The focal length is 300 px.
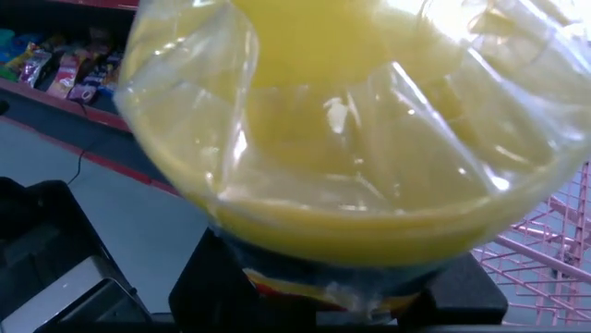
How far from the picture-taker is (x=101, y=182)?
1370 millimetres

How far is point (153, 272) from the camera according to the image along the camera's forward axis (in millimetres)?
1123

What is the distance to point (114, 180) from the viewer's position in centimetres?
135.5

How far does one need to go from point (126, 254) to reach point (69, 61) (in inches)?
28.64

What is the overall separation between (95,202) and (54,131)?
503 mm

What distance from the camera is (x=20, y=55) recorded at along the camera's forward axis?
1122 millimetres

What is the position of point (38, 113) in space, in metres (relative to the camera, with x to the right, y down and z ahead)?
(-1.353, -0.282, 1.622)

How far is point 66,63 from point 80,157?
571 mm

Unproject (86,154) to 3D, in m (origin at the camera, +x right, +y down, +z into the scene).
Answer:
(-0.956, -0.052, 1.412)

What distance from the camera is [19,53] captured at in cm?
115.4

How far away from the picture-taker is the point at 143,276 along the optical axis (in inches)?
44.39

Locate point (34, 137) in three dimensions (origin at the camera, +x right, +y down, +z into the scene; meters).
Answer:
(-1.331, -0.149, 1.573)

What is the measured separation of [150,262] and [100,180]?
50.2 centimetres

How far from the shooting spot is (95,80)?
968mm

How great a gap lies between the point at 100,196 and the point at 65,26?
694mm

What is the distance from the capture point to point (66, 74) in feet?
3.31

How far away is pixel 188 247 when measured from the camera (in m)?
1.14
